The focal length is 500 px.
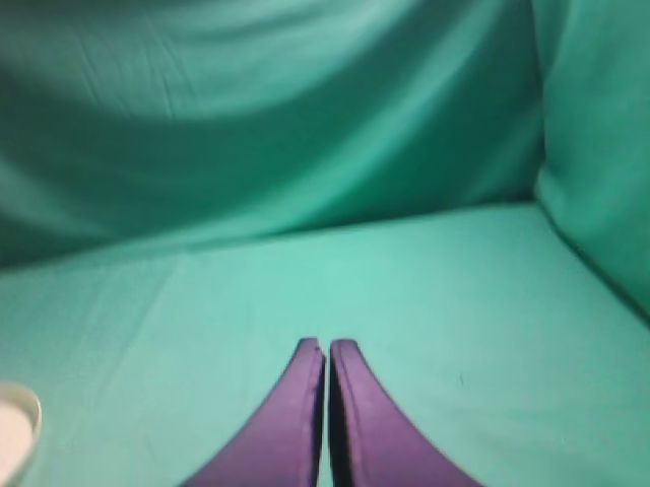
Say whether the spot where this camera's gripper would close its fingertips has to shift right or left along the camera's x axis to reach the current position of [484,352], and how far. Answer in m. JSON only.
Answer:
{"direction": "right", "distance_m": 0.138}

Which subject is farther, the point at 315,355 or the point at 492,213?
the point at 492,213

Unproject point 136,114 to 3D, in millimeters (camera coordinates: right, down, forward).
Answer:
(-197, -115, 518)

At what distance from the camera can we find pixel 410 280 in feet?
1.74

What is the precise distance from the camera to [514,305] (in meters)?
0.47

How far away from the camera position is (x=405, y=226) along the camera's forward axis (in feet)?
2.00

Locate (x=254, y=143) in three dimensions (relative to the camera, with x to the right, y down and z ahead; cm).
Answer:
(-7.9, -8.9, 54.3)

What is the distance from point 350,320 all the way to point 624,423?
0.787ft

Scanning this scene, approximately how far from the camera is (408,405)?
1.337 ft

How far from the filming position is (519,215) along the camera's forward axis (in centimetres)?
58.4

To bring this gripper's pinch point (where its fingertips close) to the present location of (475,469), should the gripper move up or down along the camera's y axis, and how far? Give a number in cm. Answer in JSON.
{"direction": "down", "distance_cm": 14.7}

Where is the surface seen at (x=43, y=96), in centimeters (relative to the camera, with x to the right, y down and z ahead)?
(-28.6, -12.9, 50.6)

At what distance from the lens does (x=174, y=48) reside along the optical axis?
47.7cm

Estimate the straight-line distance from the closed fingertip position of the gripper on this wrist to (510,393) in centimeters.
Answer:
33.2

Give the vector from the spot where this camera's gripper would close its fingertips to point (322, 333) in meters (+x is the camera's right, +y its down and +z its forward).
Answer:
(-0.004, 0.081, 0.371)

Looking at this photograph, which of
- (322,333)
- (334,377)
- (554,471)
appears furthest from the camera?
(322,333)

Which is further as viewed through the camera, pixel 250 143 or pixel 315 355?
pixel 250 143

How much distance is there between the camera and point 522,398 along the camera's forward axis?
393 mm

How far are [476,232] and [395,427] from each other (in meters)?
0.52

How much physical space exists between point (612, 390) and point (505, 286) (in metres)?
0.14

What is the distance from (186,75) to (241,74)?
0.177ft

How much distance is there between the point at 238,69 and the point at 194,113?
6.8 cm

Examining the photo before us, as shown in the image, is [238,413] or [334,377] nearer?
[334,377]

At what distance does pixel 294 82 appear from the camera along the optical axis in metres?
0.50

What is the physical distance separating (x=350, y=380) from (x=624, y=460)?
0.34 meters

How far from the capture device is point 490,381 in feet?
1.35

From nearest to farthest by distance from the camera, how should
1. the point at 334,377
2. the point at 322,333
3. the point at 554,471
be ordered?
the point at 334,377, the point at 554,471, the point at 322,333
